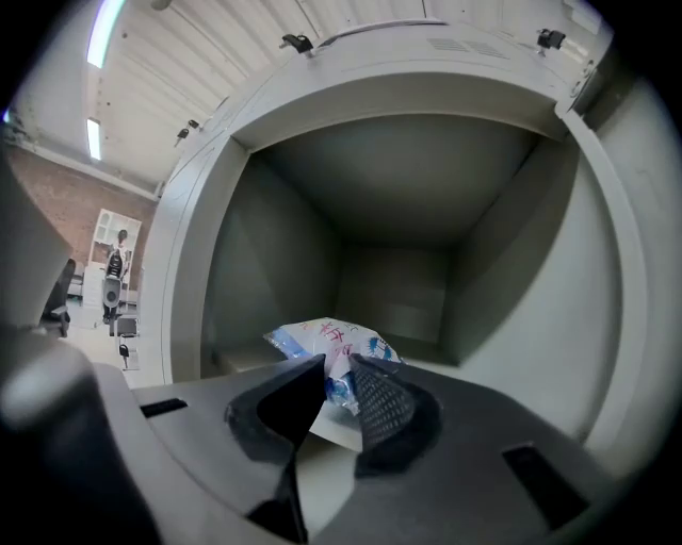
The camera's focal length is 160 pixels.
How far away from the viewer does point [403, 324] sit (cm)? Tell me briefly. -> Approximately 39.4 centimeters.
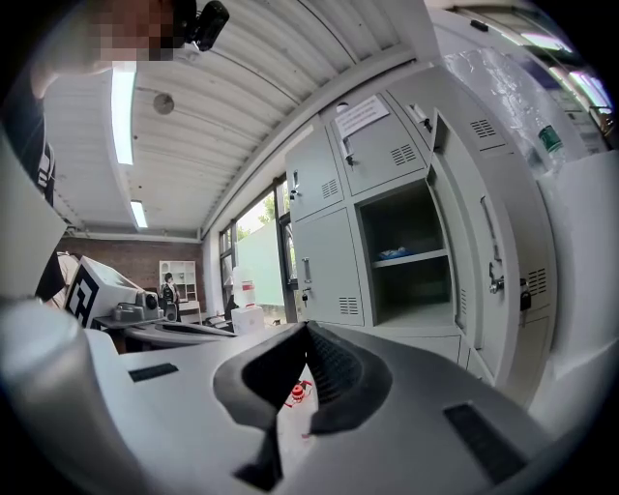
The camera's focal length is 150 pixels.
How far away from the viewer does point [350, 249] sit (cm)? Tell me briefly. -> Approximately 49.0 centimeters.
